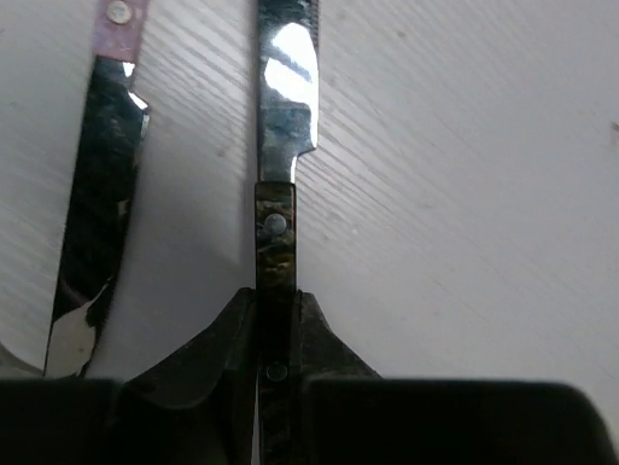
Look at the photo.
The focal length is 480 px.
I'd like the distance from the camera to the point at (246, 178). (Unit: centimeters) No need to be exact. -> 14 centimeters.
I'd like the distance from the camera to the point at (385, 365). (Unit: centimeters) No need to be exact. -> 17 centimeters.
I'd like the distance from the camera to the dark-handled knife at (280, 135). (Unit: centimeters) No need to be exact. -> 14 centimeters.
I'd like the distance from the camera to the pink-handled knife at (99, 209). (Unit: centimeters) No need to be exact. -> 14 centimeters.
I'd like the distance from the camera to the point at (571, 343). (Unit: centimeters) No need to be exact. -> 18 centimeters.
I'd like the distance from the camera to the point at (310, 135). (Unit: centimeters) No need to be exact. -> 14 centimeters.
